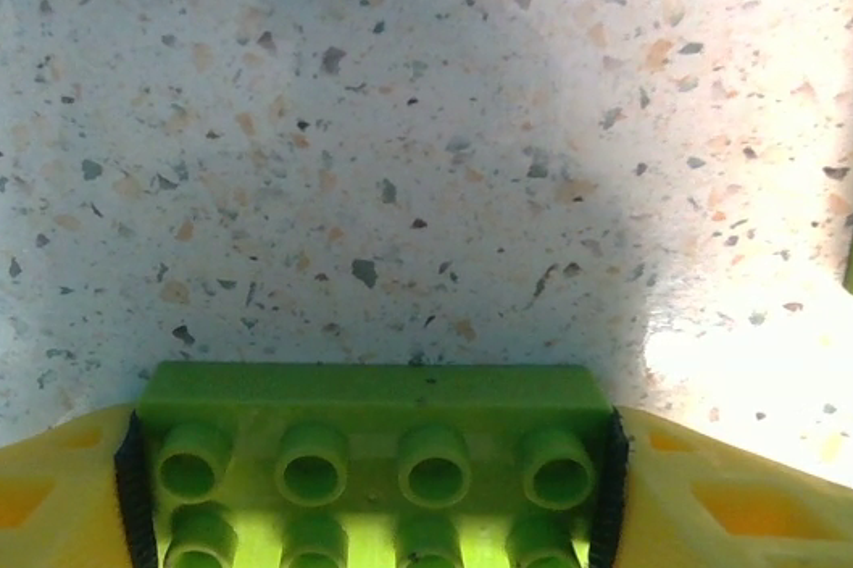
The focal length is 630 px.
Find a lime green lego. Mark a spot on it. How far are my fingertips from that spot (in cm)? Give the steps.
Where the fingertips would meet: pixel (372, 446), depth ~ 9.3 cm
Lime green lego: pixel (305, 475), depth ~ 8.3 cm
Forward = object depth - fingertip depth = 8.3 - 9.3 = -1.0 cm
Right of the fingertips ~ -0.9 cm
Down from the fingertips ~ 0.0 cm
Distance = sqrt(forward**2 + right**2 + down**2) = sqrt((-1.0)**2 + (-0.9)**2 + 0.0**2) = 1.3 cm
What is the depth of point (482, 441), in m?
0.08
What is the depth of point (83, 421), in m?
0.08
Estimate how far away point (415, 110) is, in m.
0.08
